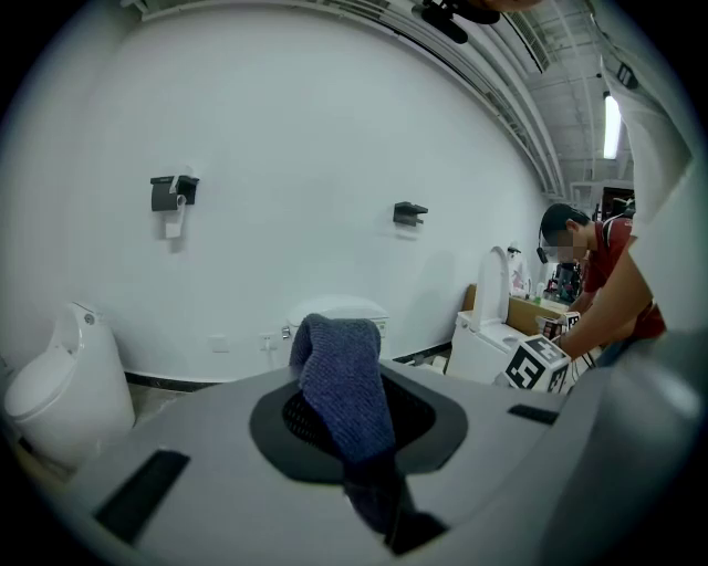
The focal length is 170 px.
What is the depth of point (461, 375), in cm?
91.0
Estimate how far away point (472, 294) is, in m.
1.226
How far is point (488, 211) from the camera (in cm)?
121.8
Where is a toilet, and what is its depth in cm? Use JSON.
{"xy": [482, 341], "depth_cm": 79.5}
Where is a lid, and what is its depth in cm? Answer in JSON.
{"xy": [328, 305], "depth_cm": 55.8}
